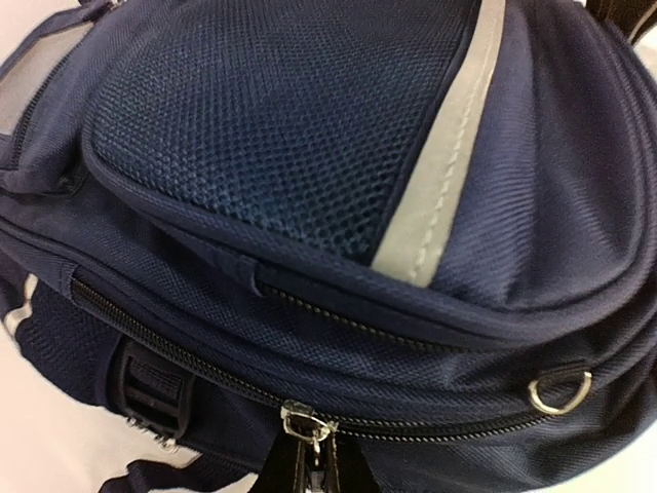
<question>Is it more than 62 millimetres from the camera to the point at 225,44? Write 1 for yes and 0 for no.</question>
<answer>1</answer>
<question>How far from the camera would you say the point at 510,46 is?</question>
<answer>86 millimetres</answer>
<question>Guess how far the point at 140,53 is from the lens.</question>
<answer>87 millimetres</answer>
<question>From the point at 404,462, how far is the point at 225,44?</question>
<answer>129 millimetres</answer>
